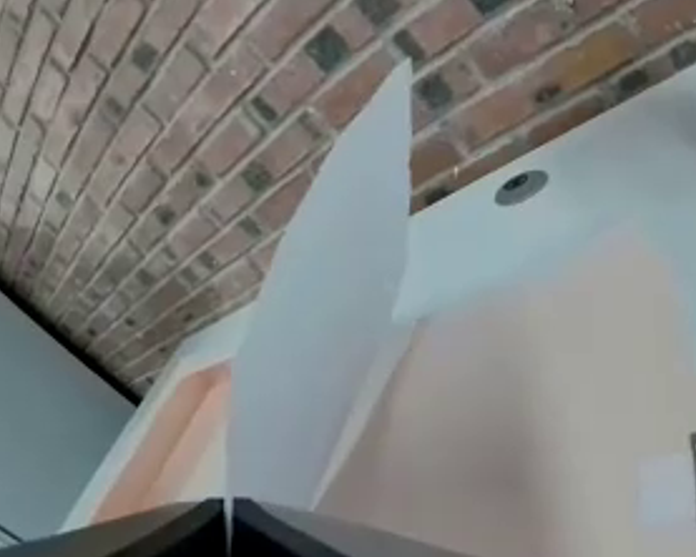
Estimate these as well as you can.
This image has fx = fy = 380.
What's the camera's distance to the folder at pixel (x=533, y=420)?
A) 8.6 in
B) 5.6 in
C) 3.6 in
Answer: A) 8.6 in
Which sits closer to the camera, the surface at (x=468, y=23) or the surface at (x=227, y=164), in this frame?
A) the surface at (x=468, y=23)
B) the surface at (x=227, y=164)
Answer: A) the surface at (x=468, y=23)
Of the surface at (x=463, y=191) and the surface at (x=111, y=252), which one is farther from the camera?
A) the surface at (x=463, y=191)
B) the surface at (x=111, y=252)
Answer: B) the surface at (x=111, y=252)
What distance separates the folder at pixel (x=533, y=420) from the surface at (x=310, y=84)?
A) 17.0 in
B) 76.8 in
C) 8.0 in
D) 36.2 in
Answer: A) 17.0 in
Along the viewing direction, how far away is the surface at (x=440, y=227)?
A) 18.4 in
B) 8.4 in
Answer: A) 18.4 in
